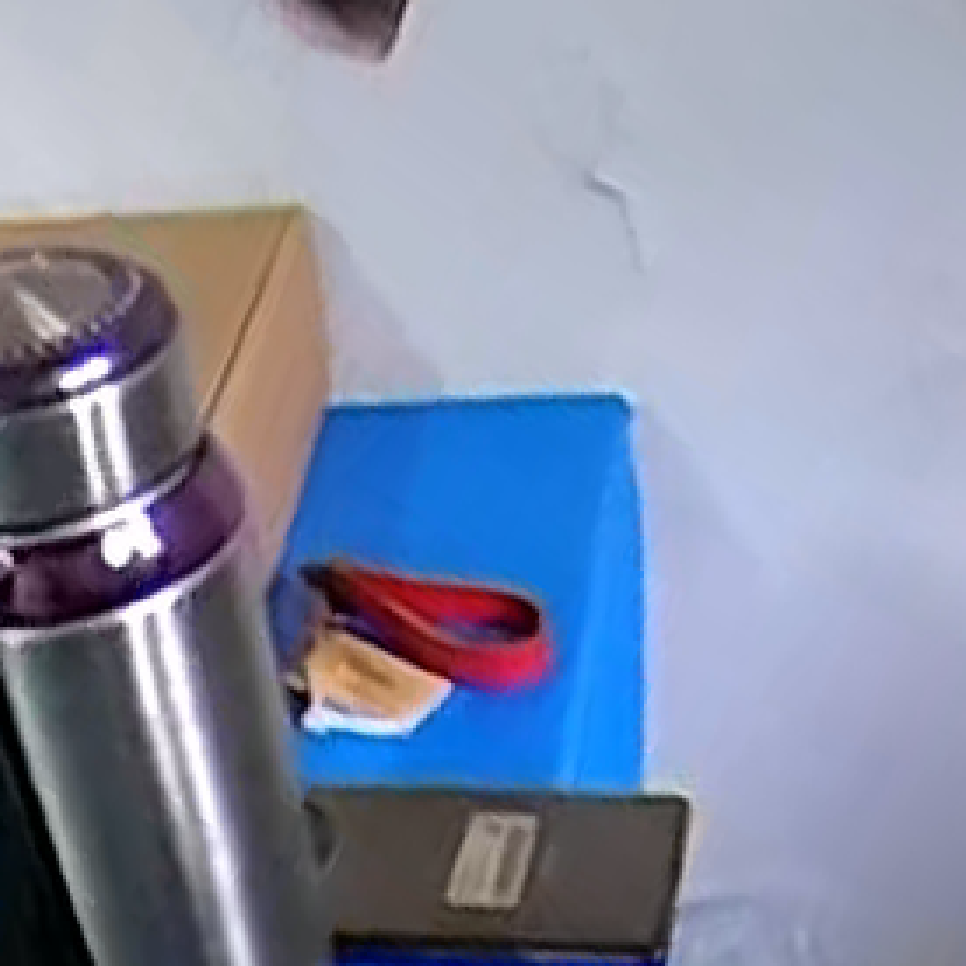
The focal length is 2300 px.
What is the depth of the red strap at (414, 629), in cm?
77.7
